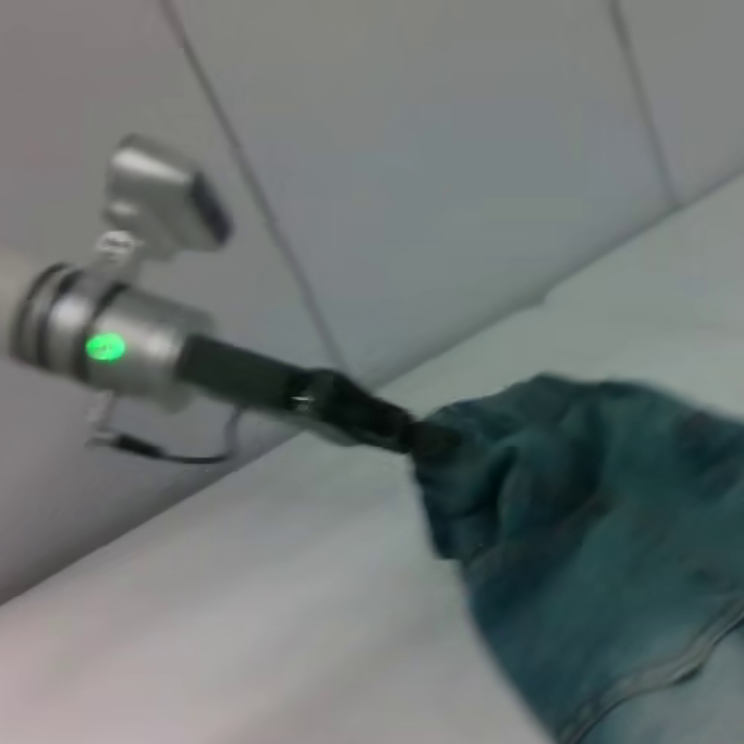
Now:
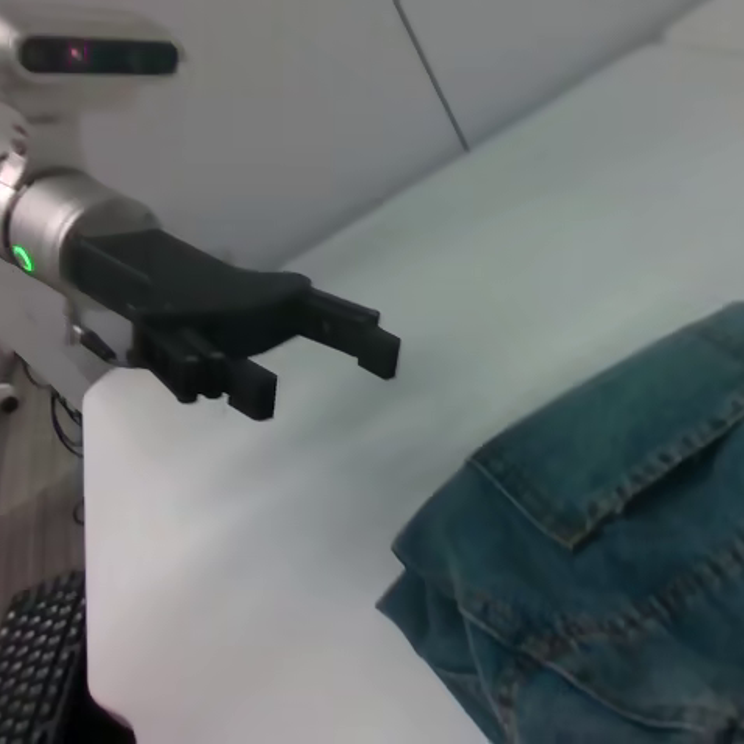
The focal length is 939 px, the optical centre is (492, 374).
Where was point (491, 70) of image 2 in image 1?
[381, 328]
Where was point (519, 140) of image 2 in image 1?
[408, 393]
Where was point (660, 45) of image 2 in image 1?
[542, 310]
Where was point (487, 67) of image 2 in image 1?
[378, 325]
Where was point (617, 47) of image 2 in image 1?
[502, 311]
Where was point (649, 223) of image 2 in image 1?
hidden
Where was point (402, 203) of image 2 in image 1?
[288, 452]
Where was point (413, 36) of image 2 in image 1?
[306, 294]
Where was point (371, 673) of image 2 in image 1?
out of view
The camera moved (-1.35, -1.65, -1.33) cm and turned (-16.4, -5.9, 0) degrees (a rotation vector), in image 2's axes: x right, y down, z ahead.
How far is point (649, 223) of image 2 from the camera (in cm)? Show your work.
In image 1: hidden, so can't triangulate
Depth: about 61.3 cm
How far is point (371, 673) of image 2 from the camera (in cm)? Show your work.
In image 1: out of view, so can't triangulate
Depth: about 40.8 cm
